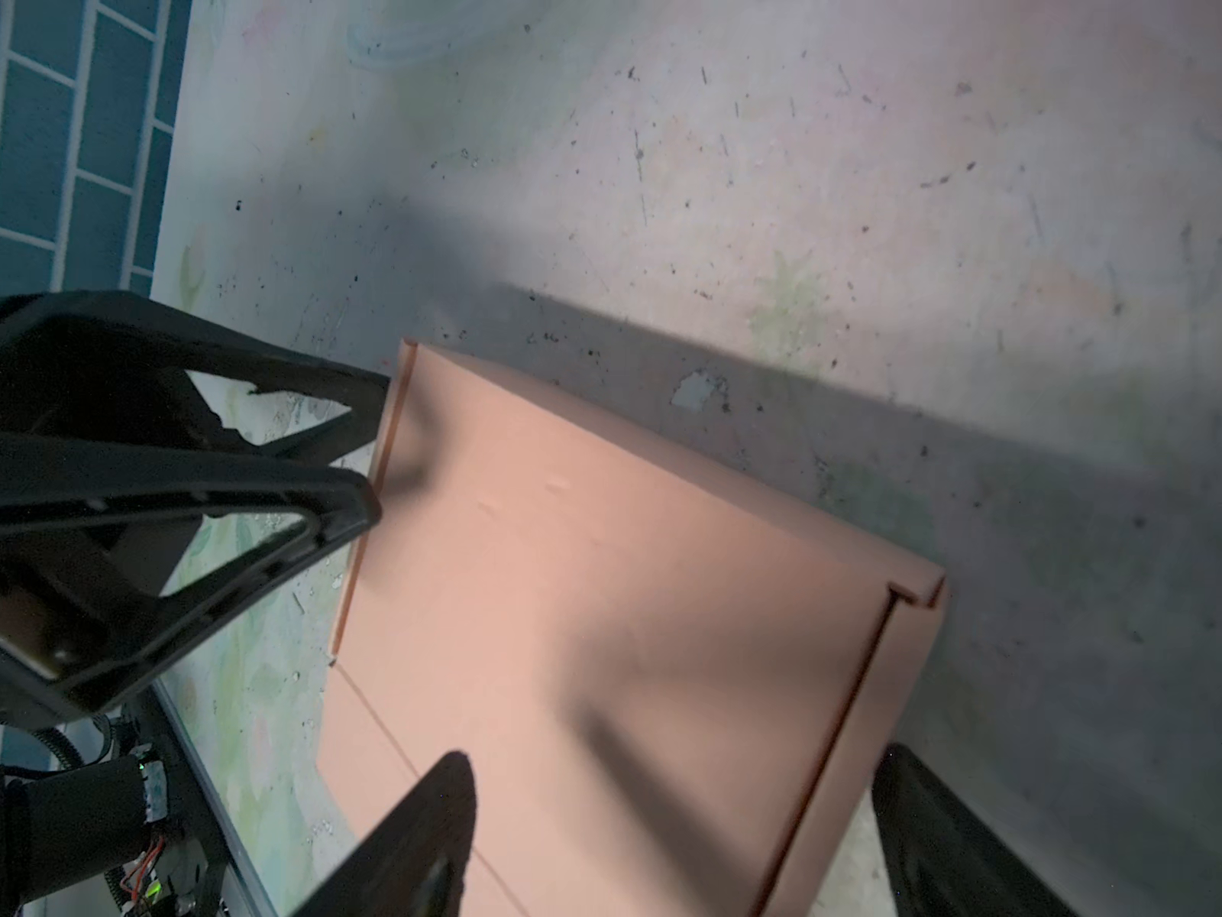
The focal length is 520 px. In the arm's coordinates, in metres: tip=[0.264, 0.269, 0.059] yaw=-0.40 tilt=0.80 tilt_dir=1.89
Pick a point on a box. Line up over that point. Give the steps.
Box: at (635, 594)
Going straight down, the gripper lands at: (664, 773)
Error right in the picture ≈ -0.005 m
Error up in the picture ≈ 0.029 m
Picture right, in the arm's axes = (cos(yaw), sin(yaw)) = (cos(-0.40), sin(-0.40)) = (0.921, -0.389)
Picture up, in the arm's axes = (-sin(yaw), cos(yaw)) = (0.389, 0.921)
Move = error right × picture right + error up × picture up = -0.005 × (0.921, -0.389) + 0.029 × (0.389, 0.921) = (0.007, 0.029) m
Target = tip + move = (0.264, 0.269) + (0.007, 0.029) = (0.271, 0.298) m
Length of the move = √(0.007² + 0.029²) = 0.030 m
Lined up before moving (within 0.02 m)? 0.030 ≥ 0.02, so no
